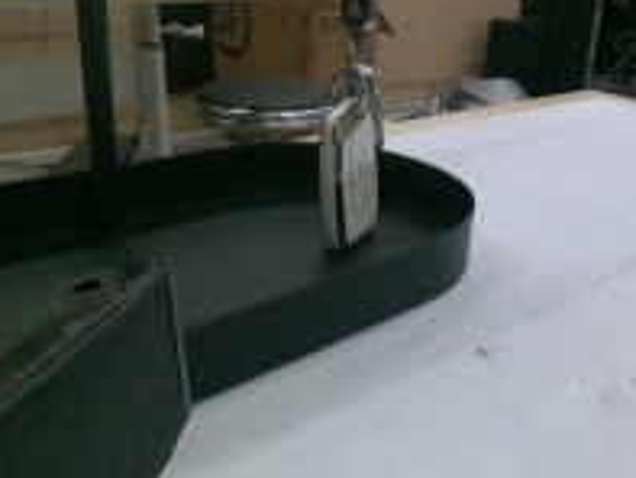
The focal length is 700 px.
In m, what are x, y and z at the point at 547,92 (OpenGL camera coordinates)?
(0.522, 0.336, -1.539)

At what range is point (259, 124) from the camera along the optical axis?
1.38 metres

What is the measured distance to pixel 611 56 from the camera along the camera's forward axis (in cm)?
371.6

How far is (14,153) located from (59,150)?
0.438 ft

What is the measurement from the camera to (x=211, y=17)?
2.54 m

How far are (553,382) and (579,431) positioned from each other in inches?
1.09

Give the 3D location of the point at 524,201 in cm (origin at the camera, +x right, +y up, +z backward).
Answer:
(12.8, 2.3, -42.0)

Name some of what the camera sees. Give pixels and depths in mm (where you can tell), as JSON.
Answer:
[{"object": "black oval tray", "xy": [411, 250]}, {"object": "white key fob", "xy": [350, 179], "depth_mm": 332}]

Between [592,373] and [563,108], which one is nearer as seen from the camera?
[592,373]

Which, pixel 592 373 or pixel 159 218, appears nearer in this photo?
pixel 592 373

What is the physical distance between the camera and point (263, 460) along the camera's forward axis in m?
0.21

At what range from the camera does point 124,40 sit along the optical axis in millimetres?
2304

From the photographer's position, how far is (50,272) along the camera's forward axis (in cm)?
32.5

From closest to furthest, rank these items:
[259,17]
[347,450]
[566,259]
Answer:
[347,450]
[566,259]
[259,17]

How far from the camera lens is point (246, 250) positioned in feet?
1.14

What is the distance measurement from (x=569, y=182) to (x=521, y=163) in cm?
4.6

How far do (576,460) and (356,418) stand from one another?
0.237 feet

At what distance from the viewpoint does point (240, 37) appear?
2.50 metres
